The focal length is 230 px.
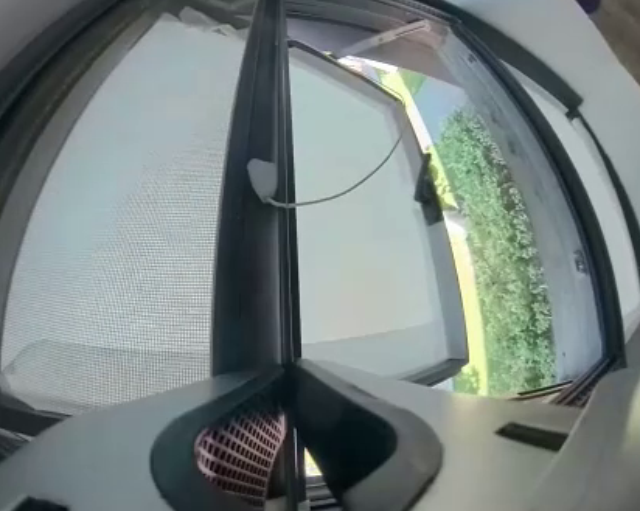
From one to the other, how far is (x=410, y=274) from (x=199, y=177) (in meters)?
0.439

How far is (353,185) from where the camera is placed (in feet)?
1.542

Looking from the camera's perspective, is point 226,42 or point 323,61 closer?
point 226,42

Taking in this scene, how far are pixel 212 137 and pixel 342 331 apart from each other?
1.221ft

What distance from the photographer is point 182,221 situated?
26.8 cm

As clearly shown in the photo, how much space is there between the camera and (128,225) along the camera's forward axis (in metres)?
0.227

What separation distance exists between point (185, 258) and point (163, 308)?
66mm

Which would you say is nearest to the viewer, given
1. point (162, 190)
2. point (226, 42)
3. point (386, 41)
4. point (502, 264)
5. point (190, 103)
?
point (162, 190)

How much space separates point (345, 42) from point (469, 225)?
427.3 cm

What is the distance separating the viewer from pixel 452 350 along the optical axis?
49.0 cm

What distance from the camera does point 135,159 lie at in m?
0.249

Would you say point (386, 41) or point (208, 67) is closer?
point (208, 67)

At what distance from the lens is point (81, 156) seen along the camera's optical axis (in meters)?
0.204

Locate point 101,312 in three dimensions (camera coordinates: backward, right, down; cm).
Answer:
(-18.8, -23.3, 6.7)

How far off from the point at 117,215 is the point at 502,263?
14.778 ft

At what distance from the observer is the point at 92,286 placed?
0.188m

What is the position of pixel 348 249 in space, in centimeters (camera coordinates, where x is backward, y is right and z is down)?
(-40.8, 5.0, -1.1)

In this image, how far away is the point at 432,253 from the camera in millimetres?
562

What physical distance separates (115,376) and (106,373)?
1.1 centimetres

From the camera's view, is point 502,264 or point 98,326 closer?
point 98,326

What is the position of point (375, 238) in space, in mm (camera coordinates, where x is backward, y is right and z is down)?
(-456, 109, -33)

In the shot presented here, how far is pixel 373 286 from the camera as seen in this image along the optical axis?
0.415 meters

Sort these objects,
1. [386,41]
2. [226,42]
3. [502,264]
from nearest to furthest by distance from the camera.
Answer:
1. [226,42]
2. [386,41]
3. [502,264]
